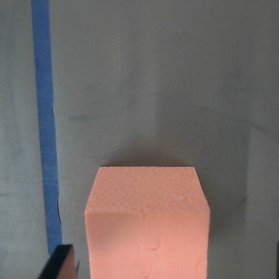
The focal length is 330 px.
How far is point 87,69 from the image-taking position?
19.4 centimetres

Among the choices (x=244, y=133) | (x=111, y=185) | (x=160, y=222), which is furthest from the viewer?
(x=244, y=133)

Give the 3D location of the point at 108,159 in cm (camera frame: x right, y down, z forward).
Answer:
(-1.9, 1.2, 20.8)

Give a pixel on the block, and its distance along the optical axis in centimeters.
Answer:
[148,233], 15.4 centimeters

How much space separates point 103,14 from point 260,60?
93 mm

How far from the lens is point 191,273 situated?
15.9 cm

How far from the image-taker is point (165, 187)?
0.580 feet

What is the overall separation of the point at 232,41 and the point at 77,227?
0.151m

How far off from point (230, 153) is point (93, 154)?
85 millimetres

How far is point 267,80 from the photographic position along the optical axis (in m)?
0.192

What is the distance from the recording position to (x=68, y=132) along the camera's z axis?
0.204m

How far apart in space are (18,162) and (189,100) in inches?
4.43

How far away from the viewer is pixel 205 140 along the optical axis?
0.666 feet

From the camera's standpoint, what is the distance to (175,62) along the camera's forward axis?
19.1 cm

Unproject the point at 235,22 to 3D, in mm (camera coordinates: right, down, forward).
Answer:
(54, -66, 184)

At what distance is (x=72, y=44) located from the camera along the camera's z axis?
19.0 centimetres

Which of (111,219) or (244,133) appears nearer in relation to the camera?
(111,219)

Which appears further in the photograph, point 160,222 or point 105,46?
point 105,46
